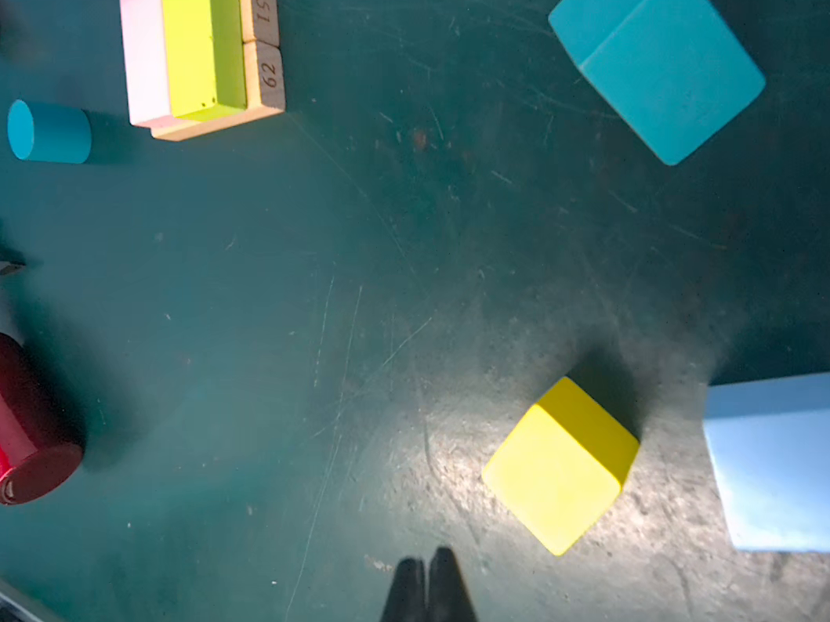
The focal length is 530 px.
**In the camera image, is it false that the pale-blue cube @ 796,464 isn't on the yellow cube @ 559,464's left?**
no

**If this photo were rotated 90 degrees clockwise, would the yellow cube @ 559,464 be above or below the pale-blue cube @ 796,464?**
above

